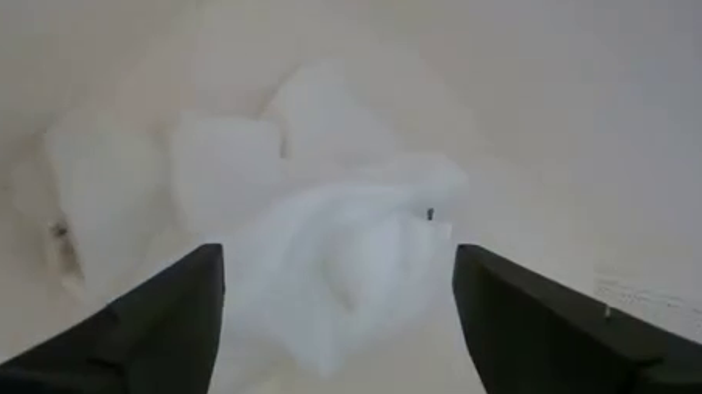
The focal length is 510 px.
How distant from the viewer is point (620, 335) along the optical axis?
7.1 centimetres

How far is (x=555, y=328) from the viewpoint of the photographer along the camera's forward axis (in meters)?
0.076

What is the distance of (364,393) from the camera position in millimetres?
323

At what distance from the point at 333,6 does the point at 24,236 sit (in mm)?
250

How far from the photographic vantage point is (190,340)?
0.079 m

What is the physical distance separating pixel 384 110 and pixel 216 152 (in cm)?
11.4

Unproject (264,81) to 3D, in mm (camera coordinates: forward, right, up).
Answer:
(319, -56, 75)

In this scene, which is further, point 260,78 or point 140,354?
point 260,78

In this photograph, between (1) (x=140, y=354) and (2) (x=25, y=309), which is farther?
(2) (x=25, y=309)

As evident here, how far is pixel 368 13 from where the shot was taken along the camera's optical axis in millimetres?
340

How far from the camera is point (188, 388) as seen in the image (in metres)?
0.080

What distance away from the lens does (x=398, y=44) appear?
0.344 m

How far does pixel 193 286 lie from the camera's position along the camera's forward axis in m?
0.080

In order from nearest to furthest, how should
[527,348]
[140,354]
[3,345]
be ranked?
[140,354], [527,348], [3,345]

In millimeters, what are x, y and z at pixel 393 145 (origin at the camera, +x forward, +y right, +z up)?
(331, 27, 34)

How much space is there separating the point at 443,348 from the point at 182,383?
28.4 cm

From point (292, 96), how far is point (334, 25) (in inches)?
2.31

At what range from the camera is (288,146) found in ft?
1.030

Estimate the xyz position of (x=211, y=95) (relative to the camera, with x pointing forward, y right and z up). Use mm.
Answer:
(307, -88, 64)

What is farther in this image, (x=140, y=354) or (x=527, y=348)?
(x=527, y=348)

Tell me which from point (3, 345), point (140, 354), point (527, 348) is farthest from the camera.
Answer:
point (3, 345)

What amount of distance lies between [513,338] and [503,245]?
270 mm

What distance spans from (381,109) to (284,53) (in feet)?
0.239
